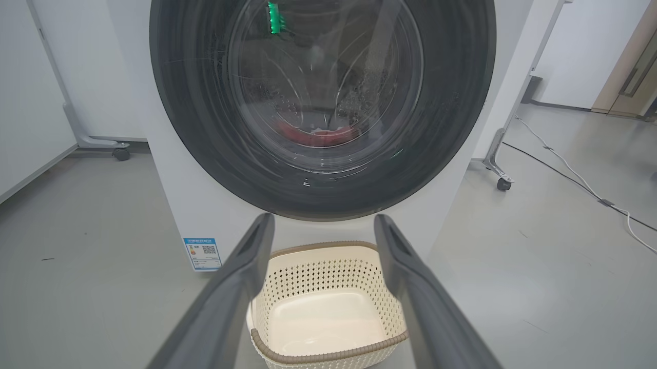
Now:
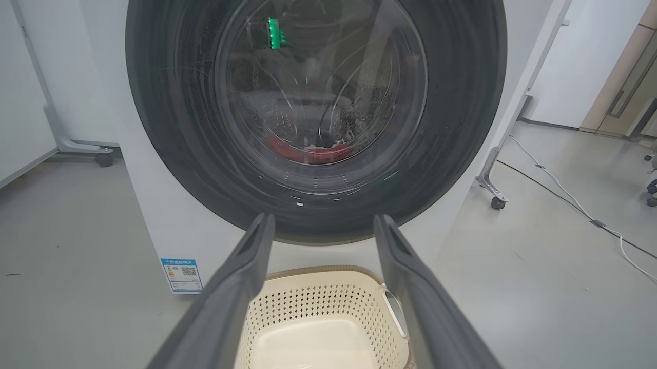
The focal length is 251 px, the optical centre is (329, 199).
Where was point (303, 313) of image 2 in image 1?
[314, 287]
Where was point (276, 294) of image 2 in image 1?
[289, 268]
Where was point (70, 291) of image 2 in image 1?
[101, 273]
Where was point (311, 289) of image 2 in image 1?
[321, 264]
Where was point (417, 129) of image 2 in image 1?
[416, 109]
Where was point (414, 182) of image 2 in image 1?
[415, 159]
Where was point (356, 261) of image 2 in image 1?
[363, 236]
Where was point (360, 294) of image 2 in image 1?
[367, 268]
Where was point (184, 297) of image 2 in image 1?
[205, 274]
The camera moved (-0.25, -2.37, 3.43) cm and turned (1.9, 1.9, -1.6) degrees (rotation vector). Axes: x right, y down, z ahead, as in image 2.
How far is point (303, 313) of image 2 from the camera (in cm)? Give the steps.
Match in image 1: (314, 287)
Lens distortion: small
With the camera's turn undone = (314, 287) rotated by (-1.9, -1.9, 1.6) degrees = (303, 296)
Shift in y = 296 - 313 = -17 px
Pixels from centre = 296 - 199 = 97 px
Depth = (focal length · move down - pixels from centre · move ahead) / shift = (251 · (-2.37) - 97 · 3.43) / (-17) = (-594.87 - 332.71) / (-17) = -927.58 / (-17) = 54.6 cm
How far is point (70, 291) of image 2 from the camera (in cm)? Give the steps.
Match in image 1: (101, 273)
Lens distortion: too large to triangulate
Estimated depth ≈ 53.3 cm
